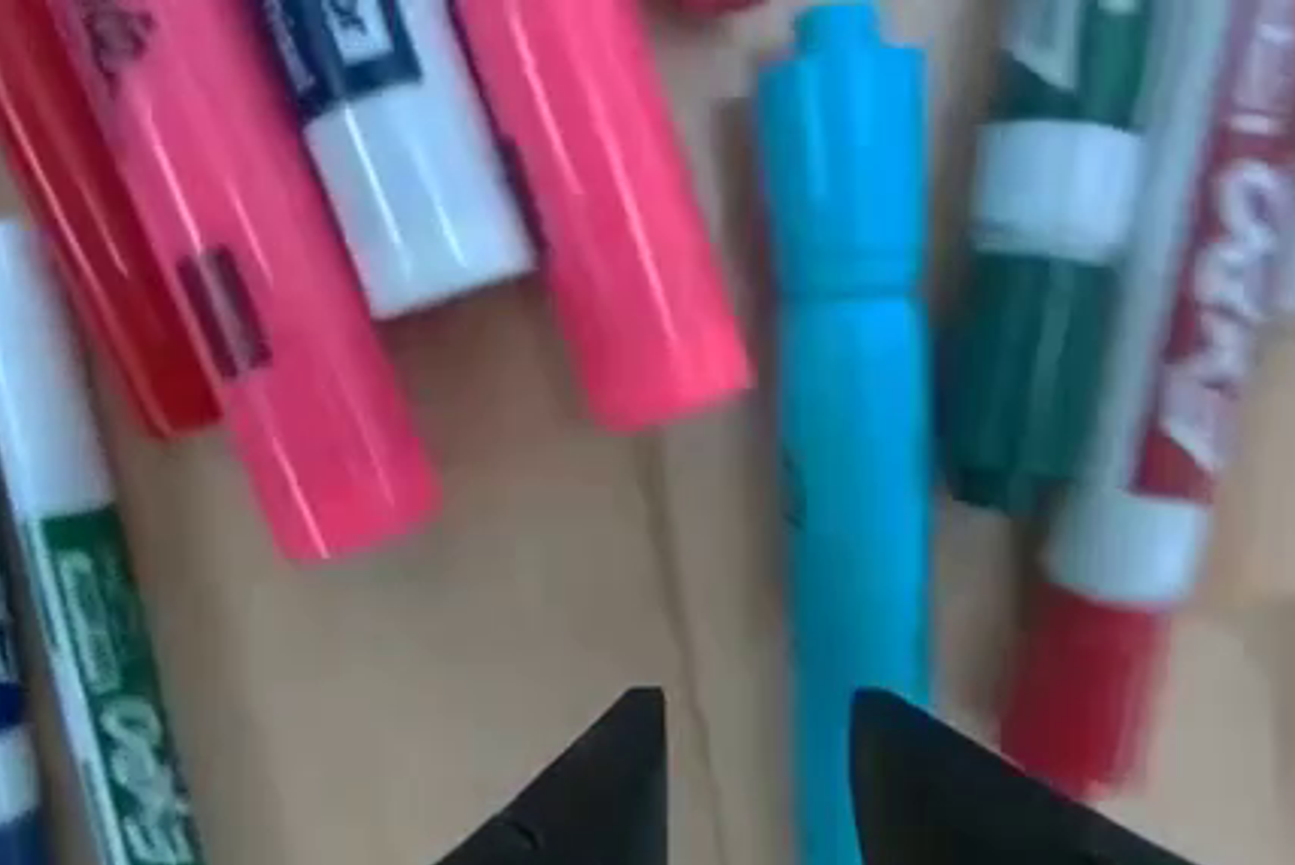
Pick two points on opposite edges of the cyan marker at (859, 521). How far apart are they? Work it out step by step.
Physical size ~ 1.6 cm
Edges: (790, 522), (930, 521)
Apparent size = sqrt((930 - 790)**2 + (522 - 521)**2) = 140 px
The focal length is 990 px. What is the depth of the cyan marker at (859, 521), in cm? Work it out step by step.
Distance = focal length * physical size / apparent size = 990 * 1.6 / 140 = 11.3 cm
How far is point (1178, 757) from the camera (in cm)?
14.0
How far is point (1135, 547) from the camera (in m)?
0.11
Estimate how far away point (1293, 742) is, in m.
0.14
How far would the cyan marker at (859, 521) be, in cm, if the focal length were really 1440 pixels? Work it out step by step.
Distance = focal length * physical size / apparent size = 1440 * 1.6 / 140 = 16.5 cm
